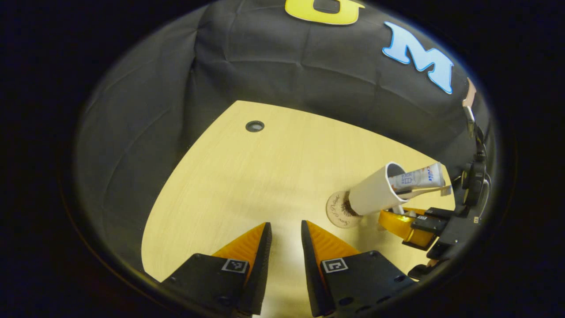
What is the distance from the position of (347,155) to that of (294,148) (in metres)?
0.14

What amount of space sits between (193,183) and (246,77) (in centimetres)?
55.5

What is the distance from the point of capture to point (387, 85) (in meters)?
0.37

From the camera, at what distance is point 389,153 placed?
1.285 ft

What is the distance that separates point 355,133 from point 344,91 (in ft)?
0.74

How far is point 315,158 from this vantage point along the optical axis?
0.33 metres

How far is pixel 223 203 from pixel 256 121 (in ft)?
0.87

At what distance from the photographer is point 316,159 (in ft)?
1.08

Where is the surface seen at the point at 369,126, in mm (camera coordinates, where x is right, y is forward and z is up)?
(390, 540, 185)

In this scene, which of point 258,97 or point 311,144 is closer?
point 311,144

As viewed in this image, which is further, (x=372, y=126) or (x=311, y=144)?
(x=372, y=126)

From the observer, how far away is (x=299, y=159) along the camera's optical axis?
0.32 metres

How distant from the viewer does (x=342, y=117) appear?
558 millimetres

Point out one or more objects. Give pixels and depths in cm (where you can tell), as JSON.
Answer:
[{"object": "light wooden desktop", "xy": [247, 176], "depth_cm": 28.2}, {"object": "cup", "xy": [371, 194]}, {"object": "toothpaste", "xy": [419, 178]}, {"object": "coaster", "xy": [337, 212]}]

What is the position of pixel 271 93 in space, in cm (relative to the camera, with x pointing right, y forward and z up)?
(-5.5, 56.2, 34.7)

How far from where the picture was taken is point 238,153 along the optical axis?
1.034ft

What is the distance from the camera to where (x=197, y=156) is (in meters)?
0.29
